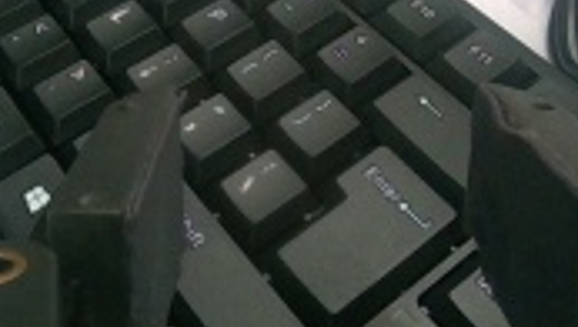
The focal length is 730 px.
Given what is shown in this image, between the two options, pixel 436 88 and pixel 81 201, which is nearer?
pixel 81 201

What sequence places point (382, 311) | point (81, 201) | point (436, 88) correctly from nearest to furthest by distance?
point (81, 201), point (382, 311), point (436, 88)

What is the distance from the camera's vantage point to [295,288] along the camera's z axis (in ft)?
0.460

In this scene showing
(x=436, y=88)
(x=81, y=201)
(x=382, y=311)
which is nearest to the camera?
(x=81, y=201)

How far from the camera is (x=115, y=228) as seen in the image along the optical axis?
7.2cm

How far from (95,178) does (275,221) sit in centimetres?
7.3

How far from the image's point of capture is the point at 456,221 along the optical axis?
147 millimetres

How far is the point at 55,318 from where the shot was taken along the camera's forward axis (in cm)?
6.4

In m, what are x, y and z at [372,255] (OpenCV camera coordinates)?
(0.016, 0.017, 0.142)

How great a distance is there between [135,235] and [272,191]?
0.251ft

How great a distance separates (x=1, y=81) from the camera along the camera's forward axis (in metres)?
0.173

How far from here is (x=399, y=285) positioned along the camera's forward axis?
0.467ft

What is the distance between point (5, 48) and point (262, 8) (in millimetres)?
63

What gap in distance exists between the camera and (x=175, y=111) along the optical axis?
0.095 m

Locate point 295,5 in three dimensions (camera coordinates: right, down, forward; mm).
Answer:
(1, -39, 176)

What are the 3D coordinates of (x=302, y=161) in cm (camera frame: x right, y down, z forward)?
(0.3, -0.1, 15.4)

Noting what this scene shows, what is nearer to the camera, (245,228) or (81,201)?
(81,201)

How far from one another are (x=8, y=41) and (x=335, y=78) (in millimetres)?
79

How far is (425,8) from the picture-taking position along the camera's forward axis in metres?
0.175

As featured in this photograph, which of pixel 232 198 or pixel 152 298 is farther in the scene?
pixel 232 198

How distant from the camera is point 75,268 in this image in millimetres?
73

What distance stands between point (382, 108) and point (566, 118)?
0.233 feet
